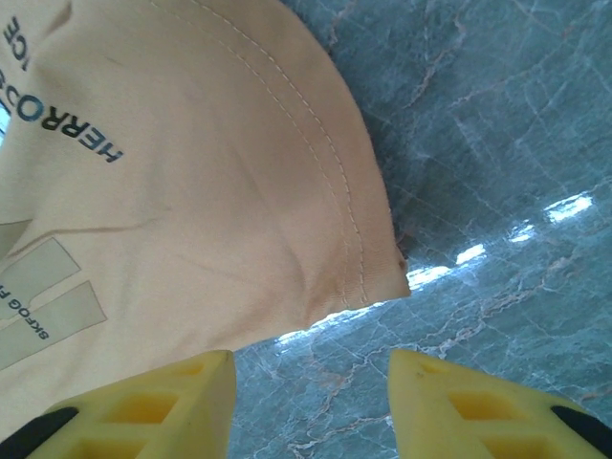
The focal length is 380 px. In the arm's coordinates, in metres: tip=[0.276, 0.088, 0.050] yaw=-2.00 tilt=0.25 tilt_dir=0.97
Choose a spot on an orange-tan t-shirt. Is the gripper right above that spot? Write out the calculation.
Orange-tan t-shirt: pixel (194, 206)
Spot straight below the gripper: (335, 294)
Offset right in the image ≈ -0.046 m
Offset up in the image ≈ 0.027 m
Image right, in the arm's axes = (cos(yaw), sin(yaw)) = (cos(-2.00), sin(-2.00)) = (-0.416, -0.909)
Image up, in the arm's axes = (-sin(yaw), cos(yaw)) = (0.909, -0.416)
Move = offset right × image right + offset up × image up = -0.046 × (-0.416, -0.909) + 0.027 × (0.909, -0.416) = (0.044, 0.031) m
Target = tip + move = (0.276, 0.088) + (0.044, 0.031) = (0.320, 0.119) m
Length of the move = √(0.044² + 0.031²) = 0.054 m
Lined up (within 0.02 m)? 0.054 ≥ 0.02, so no
